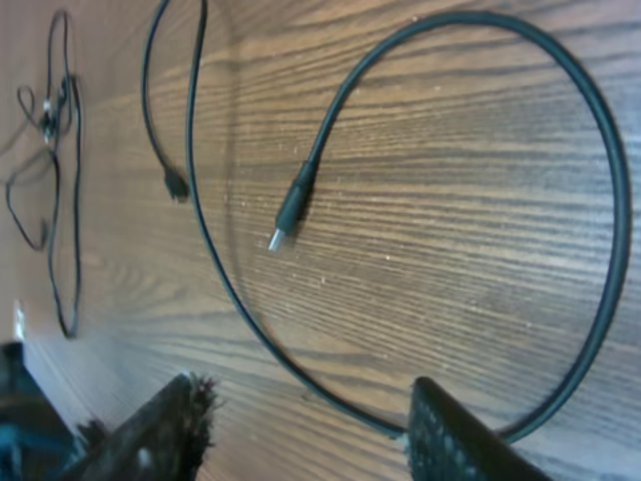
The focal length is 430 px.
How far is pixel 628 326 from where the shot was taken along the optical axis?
130 mm

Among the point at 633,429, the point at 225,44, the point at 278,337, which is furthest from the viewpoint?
the point at 225,44

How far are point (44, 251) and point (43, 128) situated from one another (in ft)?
0.592

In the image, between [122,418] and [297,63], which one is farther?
[122,418]

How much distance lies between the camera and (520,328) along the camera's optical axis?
153 mm

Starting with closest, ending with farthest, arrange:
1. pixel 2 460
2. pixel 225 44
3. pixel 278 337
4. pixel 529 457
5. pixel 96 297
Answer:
pixel 529 457, pixel 278 337, pixel 225 44, pixel 96 297, pixel 2 460

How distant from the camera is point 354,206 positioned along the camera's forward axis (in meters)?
0.204

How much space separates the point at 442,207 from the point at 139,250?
300 mm

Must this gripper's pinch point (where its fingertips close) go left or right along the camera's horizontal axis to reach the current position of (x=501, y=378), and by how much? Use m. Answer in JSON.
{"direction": "right", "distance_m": 0.068}

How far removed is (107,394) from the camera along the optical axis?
1.547 feet

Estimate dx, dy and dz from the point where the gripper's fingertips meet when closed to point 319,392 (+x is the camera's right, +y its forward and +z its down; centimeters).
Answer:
(0.1, 13.2, 4.5)

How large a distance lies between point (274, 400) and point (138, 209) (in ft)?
0.727

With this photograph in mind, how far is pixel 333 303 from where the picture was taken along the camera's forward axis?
21.7cm

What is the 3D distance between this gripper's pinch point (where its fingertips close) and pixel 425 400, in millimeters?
25

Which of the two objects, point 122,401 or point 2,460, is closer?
point 122,401

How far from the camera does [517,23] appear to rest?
5.74 inches

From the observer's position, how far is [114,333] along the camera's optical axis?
1.456ft

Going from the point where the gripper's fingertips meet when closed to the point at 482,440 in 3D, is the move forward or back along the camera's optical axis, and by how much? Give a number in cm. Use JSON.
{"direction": "back", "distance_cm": 2.8}

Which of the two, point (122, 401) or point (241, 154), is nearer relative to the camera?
point (241, 154)

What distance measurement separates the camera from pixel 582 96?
0.135m

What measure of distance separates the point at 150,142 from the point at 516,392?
32.5 cm

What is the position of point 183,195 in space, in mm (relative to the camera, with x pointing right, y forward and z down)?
(-101, 319, -33)

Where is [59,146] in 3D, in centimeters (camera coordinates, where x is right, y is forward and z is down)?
(-34.0, 55.4, -12.2)

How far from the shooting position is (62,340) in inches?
23.39

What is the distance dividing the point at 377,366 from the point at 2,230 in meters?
0.827

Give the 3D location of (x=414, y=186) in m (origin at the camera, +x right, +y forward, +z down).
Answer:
(0.039, 0.180, -0.022)
